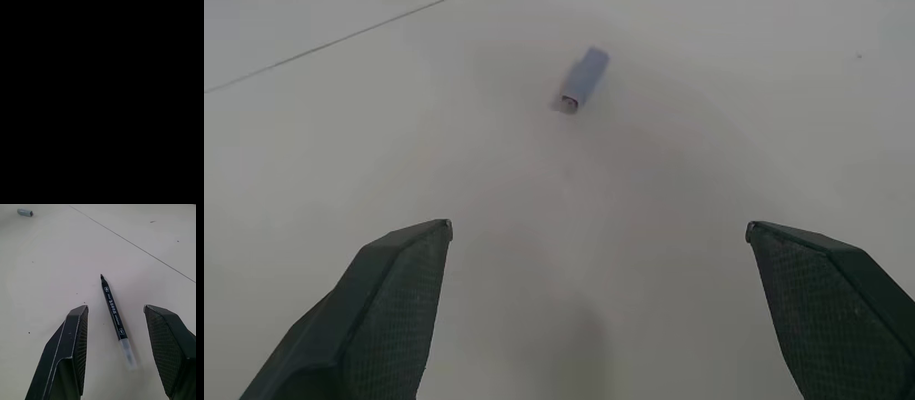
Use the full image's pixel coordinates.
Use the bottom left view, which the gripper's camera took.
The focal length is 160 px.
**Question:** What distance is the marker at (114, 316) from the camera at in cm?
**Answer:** 19.0

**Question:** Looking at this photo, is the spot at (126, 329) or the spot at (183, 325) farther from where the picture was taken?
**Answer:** spot at (126, 329)

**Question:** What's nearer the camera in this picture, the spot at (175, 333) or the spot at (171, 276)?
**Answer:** spot at (175, 333)

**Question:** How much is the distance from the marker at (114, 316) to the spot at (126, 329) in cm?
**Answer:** 2.1

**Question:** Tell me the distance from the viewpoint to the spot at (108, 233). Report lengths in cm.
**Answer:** 30.4

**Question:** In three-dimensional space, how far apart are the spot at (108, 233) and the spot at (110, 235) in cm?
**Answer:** 0.6

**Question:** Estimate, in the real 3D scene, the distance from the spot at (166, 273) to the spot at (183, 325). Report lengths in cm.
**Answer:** 19.8

